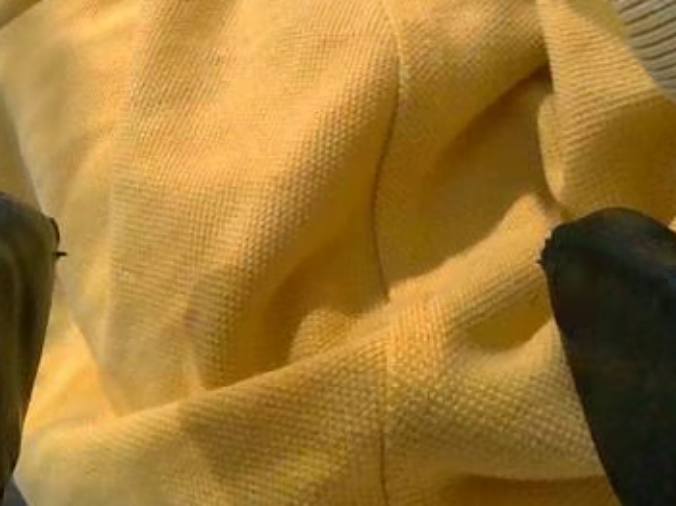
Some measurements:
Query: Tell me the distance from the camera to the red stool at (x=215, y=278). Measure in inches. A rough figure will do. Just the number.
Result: Can't see any red stool
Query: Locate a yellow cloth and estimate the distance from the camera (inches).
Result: (x=309, y=214), 5 inches
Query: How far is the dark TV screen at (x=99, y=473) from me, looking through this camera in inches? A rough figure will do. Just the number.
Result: Not in the image
